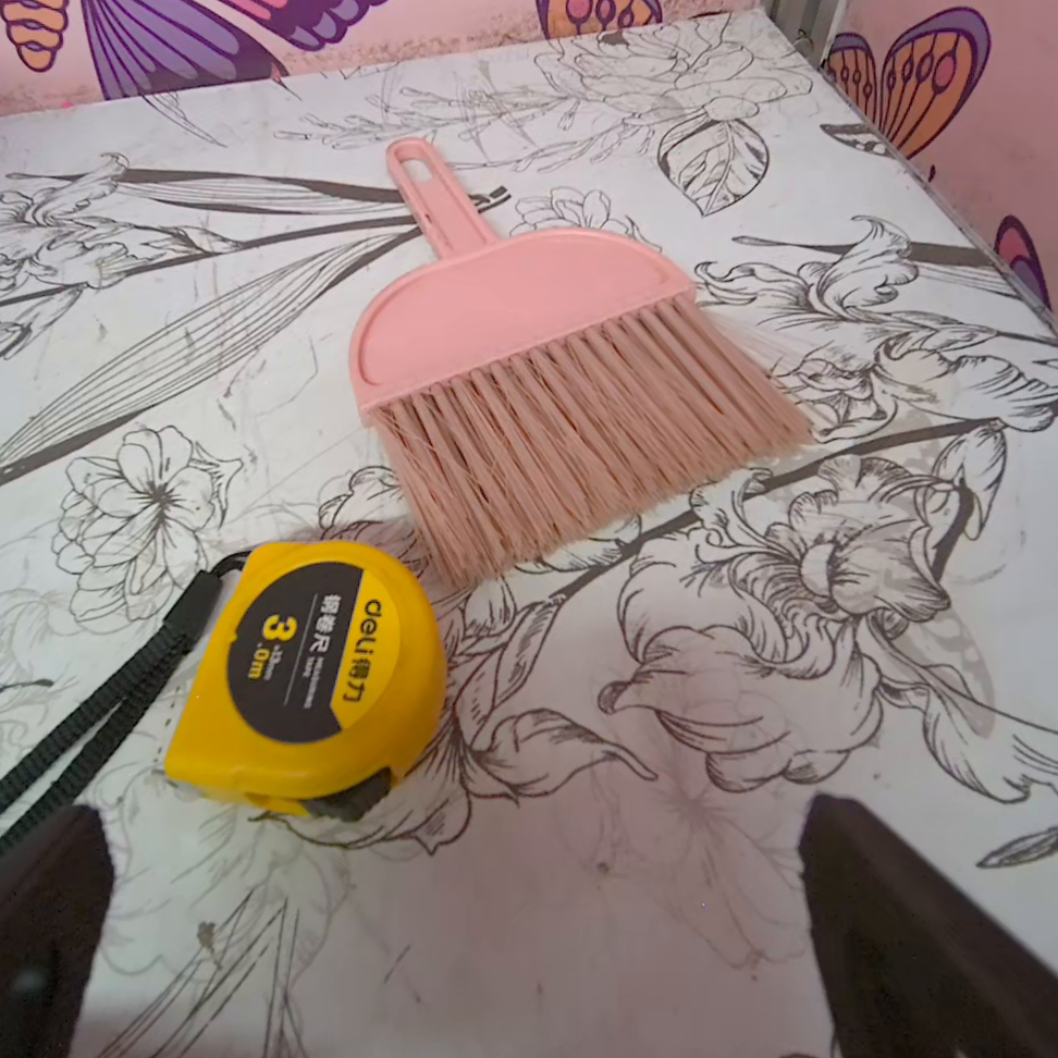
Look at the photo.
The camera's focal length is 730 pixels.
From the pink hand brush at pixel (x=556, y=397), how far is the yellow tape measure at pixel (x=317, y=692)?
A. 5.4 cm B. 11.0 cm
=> B
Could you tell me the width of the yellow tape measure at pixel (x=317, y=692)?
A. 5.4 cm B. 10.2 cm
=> A
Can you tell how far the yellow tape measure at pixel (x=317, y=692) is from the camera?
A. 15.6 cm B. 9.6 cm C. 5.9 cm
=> A
